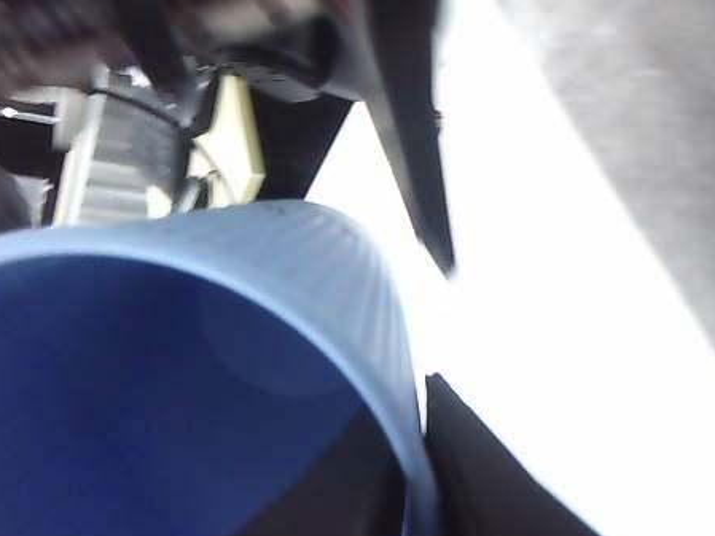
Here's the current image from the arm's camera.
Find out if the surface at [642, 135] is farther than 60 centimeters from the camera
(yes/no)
no
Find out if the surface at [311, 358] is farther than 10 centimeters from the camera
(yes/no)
yes
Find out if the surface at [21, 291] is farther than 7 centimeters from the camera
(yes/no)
yes
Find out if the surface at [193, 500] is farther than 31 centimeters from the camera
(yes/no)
no
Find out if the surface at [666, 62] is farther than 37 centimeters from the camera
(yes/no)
no
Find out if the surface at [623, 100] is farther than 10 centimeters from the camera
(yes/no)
yes
